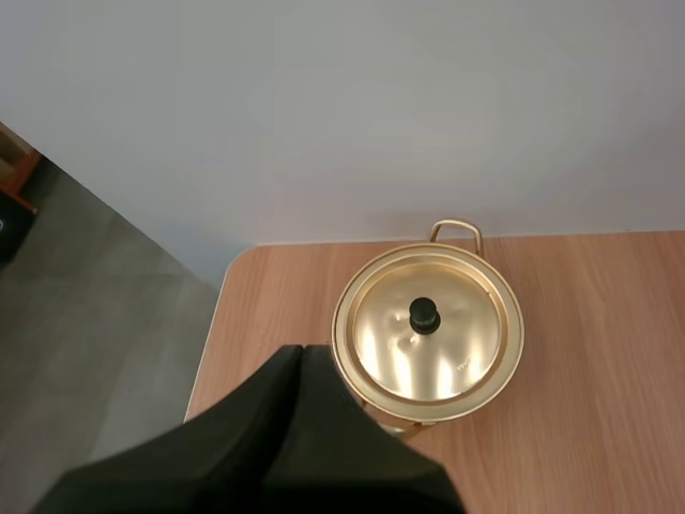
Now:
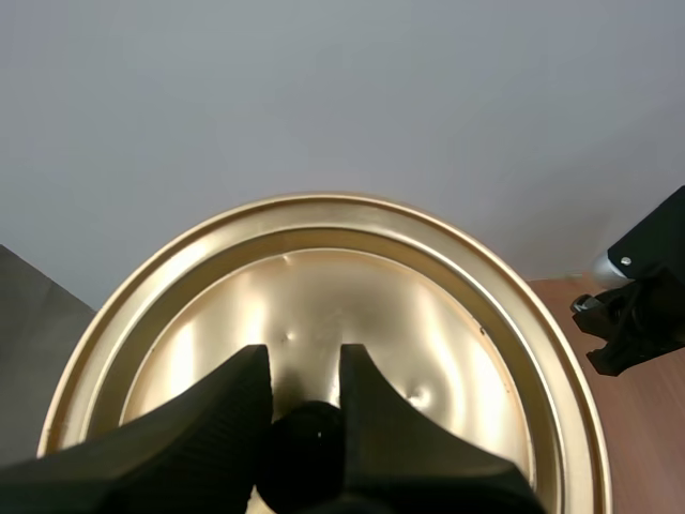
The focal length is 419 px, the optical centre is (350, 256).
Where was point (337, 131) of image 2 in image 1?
out of view
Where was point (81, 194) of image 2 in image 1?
[102, 81]
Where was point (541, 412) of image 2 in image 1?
moved
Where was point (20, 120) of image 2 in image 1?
out of view
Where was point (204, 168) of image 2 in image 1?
[248, 47]
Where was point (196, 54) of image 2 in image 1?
out of view
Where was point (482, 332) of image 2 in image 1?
moved
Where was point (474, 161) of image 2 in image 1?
[627, 42]
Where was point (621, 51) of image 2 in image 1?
out of view
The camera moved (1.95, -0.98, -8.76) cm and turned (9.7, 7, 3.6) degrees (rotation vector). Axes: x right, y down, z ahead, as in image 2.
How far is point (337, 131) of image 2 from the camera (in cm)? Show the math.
Match in image 1: out of view, so can't triangulate
Depth by eye ≈ 36.9 cm
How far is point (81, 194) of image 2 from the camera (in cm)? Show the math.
Match in image 1: (102, 81)
Lens distortion: small
Without the rotation = (102, 81) rotated by (-9.7, -7, -3.6) degrees = (34, 166)
Shift in x = 34 - 81 = -47 px
Pixels from centre = 34 - 350 = -316 px
Depth = (focal length · move right - pixels from centre · move ahead) / shift = (419 · 1.95 - (-316) · (-8.76)) / (-47) = (817.05 - 2768.16) / (-47) = -1951.11 / (-47) = 41.5 cm
